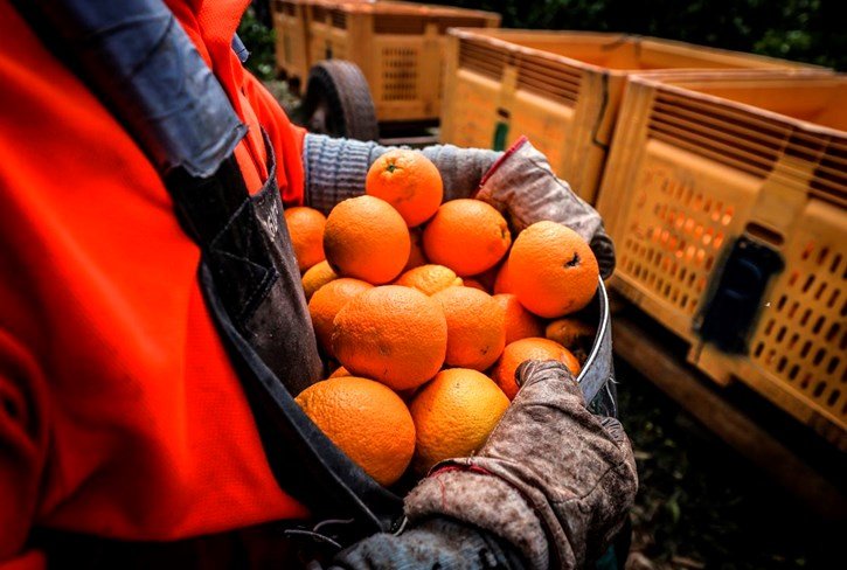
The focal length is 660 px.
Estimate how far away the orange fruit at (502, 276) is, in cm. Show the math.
Edge pixels: (507, 258), (509, 293)
Actual size ≈ 3.5 cm
Size in pixels = sqrt((509 - 507)^2 + (293 - 258)^2) = 35 px
Depth = focal length * actual size / size in pixels = 660 * 3.5 / 35 = 66.0 cm
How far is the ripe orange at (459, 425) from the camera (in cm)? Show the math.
Edge pixels: (417, 458), (494, 381)
Actual size ≈ 8.2 cm
Size in pixels = sqrt((494 - 417)^2 + (458 - 381)^2) = 109 px
Depth = focal length * actual size / size in pixels = 660 * 8.2 / 109 = 49.7 cm
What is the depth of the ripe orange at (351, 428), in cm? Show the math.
Edge pixels: (312, 385), (402, 475)
Actual size ≈ 9.0 cm
Size in pixels = sqrt((402 - 312)^2 + (475 - 385)^2) = 127 px
Depth = focal length * actual size / size in pixels = 660 * 9.0 / 127 = 46.8 cm
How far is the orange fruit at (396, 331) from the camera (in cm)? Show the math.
Edge pixels: (330, 339), (448, 339)
Actual size ≈ 8.9 cm
Size in pixels = 448 - 330 = 118 px
Depth = focal length * actual size / size in pixels = 660 * 8.9 / 118 = 49.8 cm
